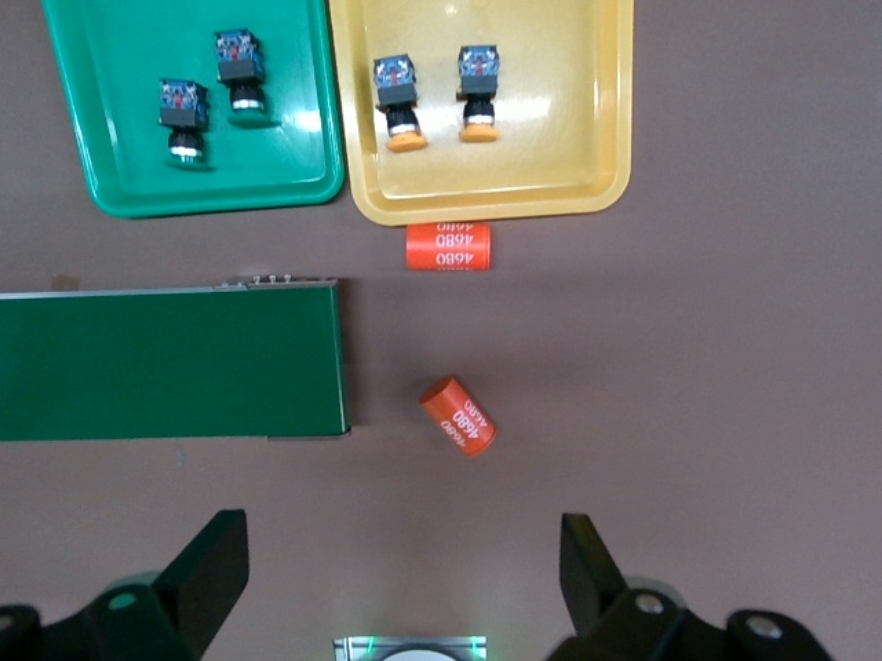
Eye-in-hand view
Which way should I slide the crop box to centre the green tray @ (117, 47), left or right? left
Would the green tray @ (117, 47) sit on the right once the photo is rotated through 180 degrees? yes
